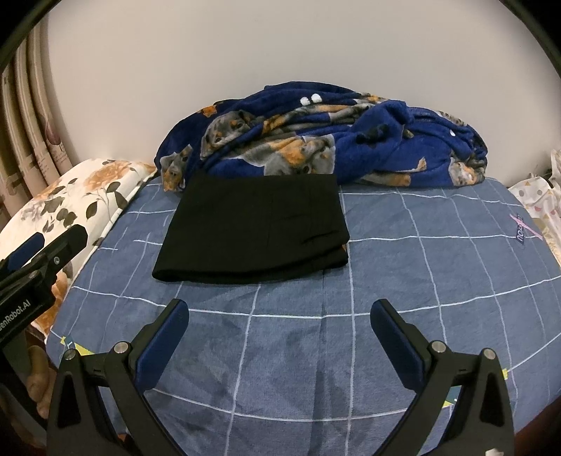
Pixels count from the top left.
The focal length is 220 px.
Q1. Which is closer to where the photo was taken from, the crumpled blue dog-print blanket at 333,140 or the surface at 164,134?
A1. the crumpled blue dog-print blanket at 333,140

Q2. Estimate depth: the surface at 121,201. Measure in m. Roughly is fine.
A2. 0.48m

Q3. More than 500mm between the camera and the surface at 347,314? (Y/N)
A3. N

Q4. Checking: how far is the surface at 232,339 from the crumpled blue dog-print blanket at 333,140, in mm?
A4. 365mm

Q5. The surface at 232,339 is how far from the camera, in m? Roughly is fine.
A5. 0.23m

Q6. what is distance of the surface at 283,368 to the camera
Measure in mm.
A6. 202mm

